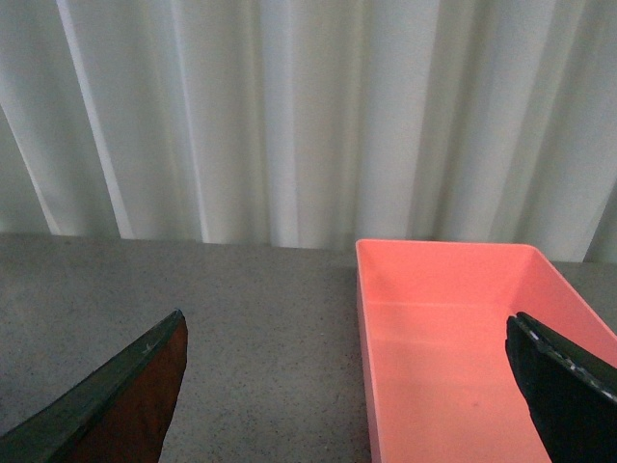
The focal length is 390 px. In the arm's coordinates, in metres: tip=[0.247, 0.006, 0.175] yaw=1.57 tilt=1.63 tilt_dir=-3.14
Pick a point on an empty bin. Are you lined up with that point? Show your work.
Empty bin: pixel (453, 339)
Where the gripper would land if it went straight down: below the image
Offset right in the image ≈ 0.172 m
Offset up in the image ≈ 0.302 m
Image right, in the arm's axes = (cos(yaw), sin(yaw)) = (cos(1.57), sin(1.57)) = (0.001, 1.000)
Image up, in the arm's axes = (-sin(yaw), cos(yaw)) = (-1.000, 0.001)
Move = offset right · image right + offset up · image up = 0.172 · (0.001, 1.000) + 0.302 · (-1.000, 0.001) = (-0.302, 0.172) m
Goal = tip + move = (0.247, 0.006) + (-0.302, 0.172) = (-0.055, 0.178) m
Length of the move = √((-0.302)² + 0.172²) = 0.348 m
Lined up (within 0.02 m)? 0.348 ≥ 0.02, so no
